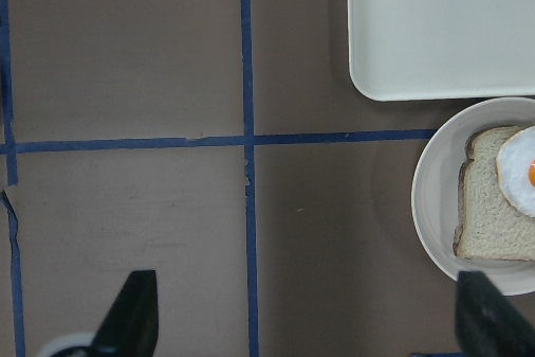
> How far should I advance the hand so its fingertips are level with the plate at (436, 200)? Roughly is fine. Say it as you would aloud.
Thirty-four centimetres.
> sideways move needed to align with the plate at (436, 200)? Roughly is fine. Say it as you would aloud.
Right by sixteen centimetres.
